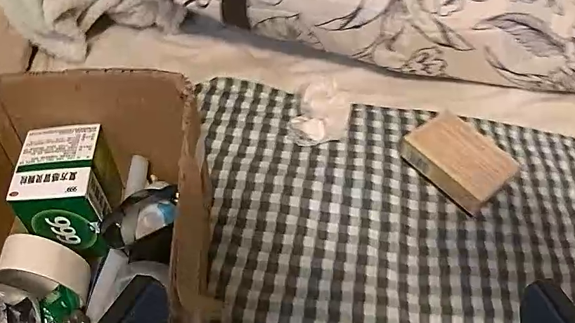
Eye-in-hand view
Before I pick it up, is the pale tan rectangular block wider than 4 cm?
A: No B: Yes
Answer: B
